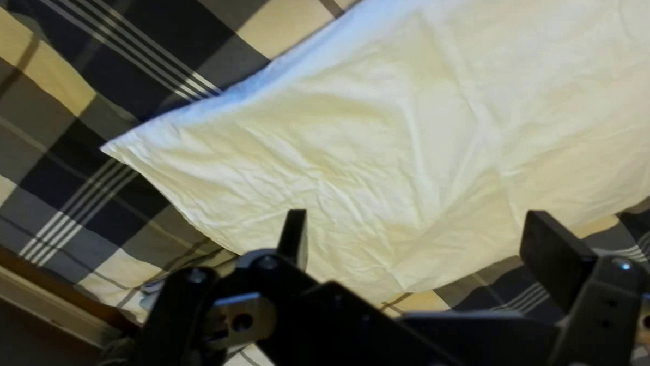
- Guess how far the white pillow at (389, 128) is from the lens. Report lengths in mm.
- 399 millimetres.
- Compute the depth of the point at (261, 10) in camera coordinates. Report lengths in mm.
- 335 millimetres.
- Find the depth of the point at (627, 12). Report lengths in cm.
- 34.4 centimetres.
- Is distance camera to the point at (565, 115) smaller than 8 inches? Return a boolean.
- False
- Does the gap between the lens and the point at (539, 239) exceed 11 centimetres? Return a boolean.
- True
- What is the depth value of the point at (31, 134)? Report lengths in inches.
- 21.4 inches.
